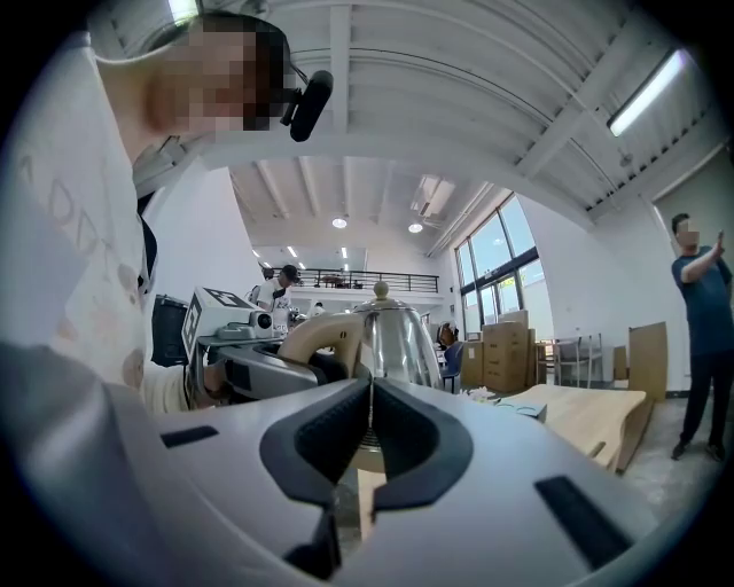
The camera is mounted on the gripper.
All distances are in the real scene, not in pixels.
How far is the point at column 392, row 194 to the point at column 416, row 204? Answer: Just about 0.92 m.
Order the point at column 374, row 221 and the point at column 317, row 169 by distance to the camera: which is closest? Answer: The point at column 317, row 169, it seems.
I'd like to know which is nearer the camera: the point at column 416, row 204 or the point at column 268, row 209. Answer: Going with the point at column 416, row 204.
